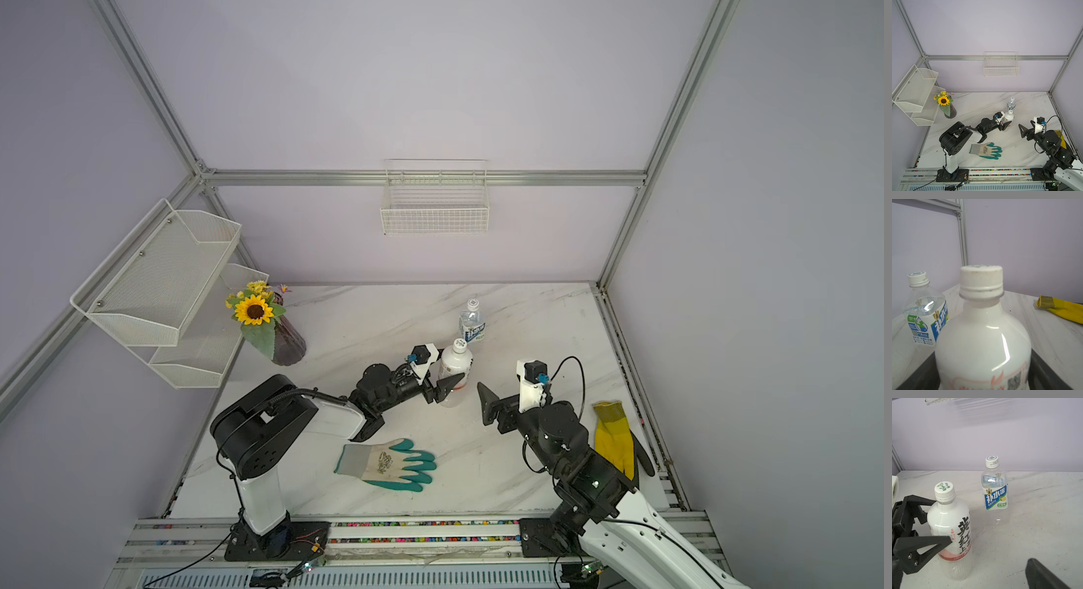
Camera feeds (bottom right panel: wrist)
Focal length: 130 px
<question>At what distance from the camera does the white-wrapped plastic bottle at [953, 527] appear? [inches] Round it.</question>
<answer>Approximately 8 inches.</answer>
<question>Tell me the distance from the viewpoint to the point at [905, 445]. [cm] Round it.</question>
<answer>Approximately 70 centimeters.</answer>
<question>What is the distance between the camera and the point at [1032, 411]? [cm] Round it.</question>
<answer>Approximately 50 centimeters.</answer>
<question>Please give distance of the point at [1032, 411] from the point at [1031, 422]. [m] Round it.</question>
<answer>Approximately 0.04 meters.</answer>
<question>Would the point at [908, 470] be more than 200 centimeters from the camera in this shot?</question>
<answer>No.</answer>
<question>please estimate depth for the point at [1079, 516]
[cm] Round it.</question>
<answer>Approximately 42 centimeters.</answer>
